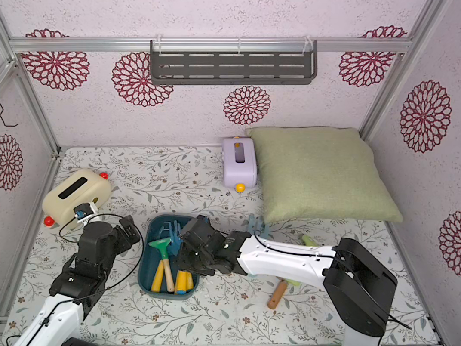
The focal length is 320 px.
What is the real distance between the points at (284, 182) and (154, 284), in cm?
49.1
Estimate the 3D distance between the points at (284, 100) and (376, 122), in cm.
34.4
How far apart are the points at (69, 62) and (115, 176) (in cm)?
40.2
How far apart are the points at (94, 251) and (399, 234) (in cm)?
96.8
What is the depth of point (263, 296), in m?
0.88
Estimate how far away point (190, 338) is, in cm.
81.2
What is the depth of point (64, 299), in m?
0.55
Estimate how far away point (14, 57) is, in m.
0.95
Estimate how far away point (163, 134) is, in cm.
124.4
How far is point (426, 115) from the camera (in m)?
0.93
